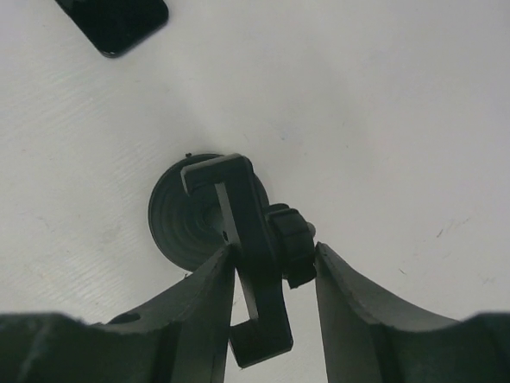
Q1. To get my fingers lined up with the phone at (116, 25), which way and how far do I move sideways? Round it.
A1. 13 centimetres to the left

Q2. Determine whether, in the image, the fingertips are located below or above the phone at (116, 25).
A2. below

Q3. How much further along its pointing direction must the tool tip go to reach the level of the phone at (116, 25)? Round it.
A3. 21 centimetres

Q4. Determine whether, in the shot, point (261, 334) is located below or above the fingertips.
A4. below

